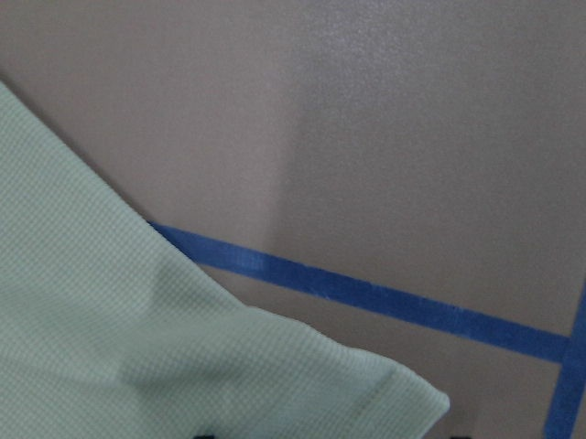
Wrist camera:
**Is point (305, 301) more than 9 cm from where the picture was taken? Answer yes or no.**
Yes

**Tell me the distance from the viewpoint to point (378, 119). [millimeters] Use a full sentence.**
The distance between the lens and point (378, 119) is 152 mm.

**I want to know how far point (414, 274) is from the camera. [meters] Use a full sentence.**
Looking through the camera, point (414, 274) is about 0.151 m away.

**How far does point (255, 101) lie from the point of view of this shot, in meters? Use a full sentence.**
From the lens, point (255, 101) is about 0.154 m away.

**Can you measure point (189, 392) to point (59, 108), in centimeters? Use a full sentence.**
The real-world distance between point (189, 392) and point (59, 108) is approximately 11.3 cm.

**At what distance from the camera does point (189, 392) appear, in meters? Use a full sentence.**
The camera is separated from point (189, 392) by 0.144 m.

